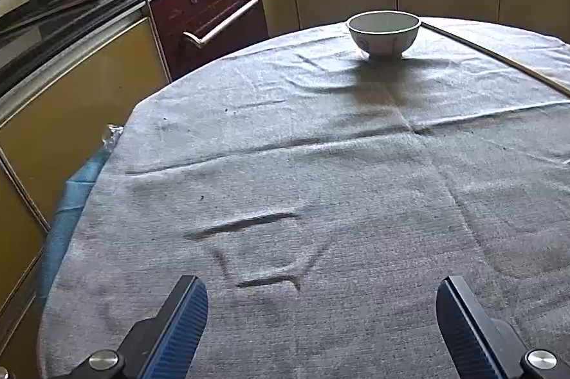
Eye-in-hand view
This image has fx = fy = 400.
Judging by the image, how wide do you think the small white ceramic bowl is? Measure in millimetres. Answer in a sentence.
Measured across, the small white ceramic bowl comes to 101 millimetres.
Could you tell me how far apart the long thin pale stick at [563, 89] and the small white ceramic bowl at [383, 34] really are? Measure in millimetres. Answer in a sentence.
A string stretched from the long thin pale stick to the small white ceramic bowl would measure 279 millimetres.
Which has the larger depth value, the long thin pale stick or the round tabletop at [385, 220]? Answer in a sentence.
Between the long thin pale stick and the round tabletop, the more distant from the lens is the long thin pale stick.
Measure the round tabletop to the black counter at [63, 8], straight line. Measure in millimetres. Answer in a sentence.
The distance of the round tabletop from the black counter is about 746 millimetres.
